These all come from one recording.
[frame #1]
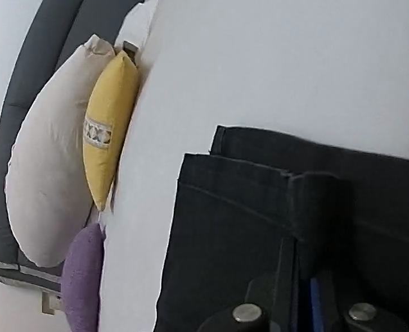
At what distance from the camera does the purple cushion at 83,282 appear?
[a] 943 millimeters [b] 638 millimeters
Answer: a
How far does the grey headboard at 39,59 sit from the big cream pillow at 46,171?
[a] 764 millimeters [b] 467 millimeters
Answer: a
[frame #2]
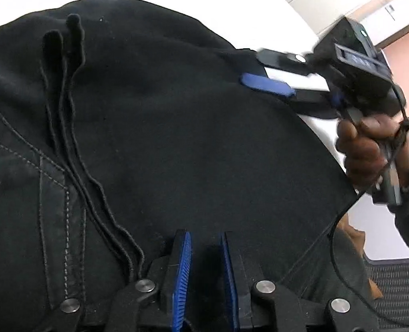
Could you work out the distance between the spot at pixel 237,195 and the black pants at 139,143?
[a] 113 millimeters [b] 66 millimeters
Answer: b
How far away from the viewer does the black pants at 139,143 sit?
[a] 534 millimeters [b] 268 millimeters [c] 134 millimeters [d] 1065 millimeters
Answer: c
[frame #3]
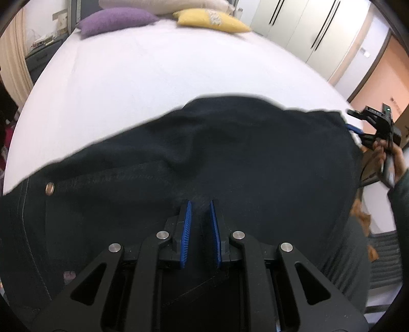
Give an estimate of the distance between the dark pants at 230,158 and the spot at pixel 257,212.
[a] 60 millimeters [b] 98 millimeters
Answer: a
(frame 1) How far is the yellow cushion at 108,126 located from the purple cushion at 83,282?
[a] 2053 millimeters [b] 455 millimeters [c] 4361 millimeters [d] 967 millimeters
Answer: b
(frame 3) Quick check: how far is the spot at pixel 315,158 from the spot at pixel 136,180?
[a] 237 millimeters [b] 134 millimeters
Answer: a
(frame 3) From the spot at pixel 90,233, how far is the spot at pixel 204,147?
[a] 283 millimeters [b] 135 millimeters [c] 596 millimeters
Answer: b
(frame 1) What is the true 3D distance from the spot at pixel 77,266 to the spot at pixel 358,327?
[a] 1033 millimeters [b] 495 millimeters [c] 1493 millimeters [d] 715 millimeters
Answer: a
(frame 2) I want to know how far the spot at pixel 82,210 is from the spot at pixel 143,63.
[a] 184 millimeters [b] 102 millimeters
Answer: b
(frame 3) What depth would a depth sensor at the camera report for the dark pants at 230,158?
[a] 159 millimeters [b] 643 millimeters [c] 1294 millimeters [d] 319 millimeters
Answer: a
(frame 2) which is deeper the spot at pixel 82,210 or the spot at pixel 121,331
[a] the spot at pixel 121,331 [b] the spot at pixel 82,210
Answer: b
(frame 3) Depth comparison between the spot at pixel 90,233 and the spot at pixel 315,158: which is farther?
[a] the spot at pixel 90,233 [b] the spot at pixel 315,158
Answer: b
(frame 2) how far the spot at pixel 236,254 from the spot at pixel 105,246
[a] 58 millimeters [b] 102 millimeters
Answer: a
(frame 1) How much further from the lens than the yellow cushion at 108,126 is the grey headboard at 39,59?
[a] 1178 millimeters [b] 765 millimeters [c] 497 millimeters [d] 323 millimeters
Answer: b
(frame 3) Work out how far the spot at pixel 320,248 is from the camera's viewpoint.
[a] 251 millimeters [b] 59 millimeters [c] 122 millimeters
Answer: c
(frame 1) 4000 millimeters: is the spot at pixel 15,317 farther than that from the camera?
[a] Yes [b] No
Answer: b
